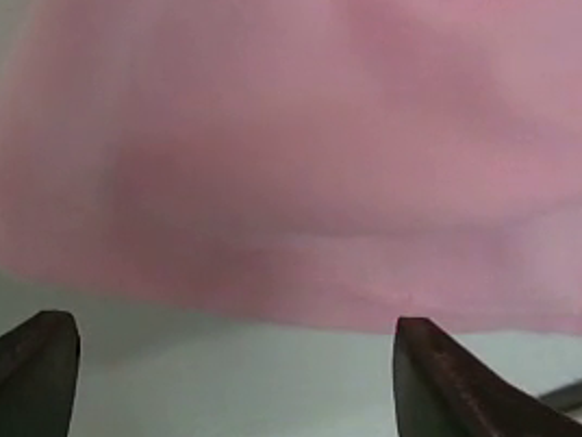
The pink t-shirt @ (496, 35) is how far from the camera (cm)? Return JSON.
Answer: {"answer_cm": 18.8}
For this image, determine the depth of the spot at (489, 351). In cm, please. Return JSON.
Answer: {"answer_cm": 24.6}
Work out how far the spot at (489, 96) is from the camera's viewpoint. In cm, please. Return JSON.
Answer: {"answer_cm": 19.6}
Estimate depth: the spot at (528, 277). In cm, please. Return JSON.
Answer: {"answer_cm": 23.3}
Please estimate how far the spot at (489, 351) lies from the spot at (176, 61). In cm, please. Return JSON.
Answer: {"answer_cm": 12.9}
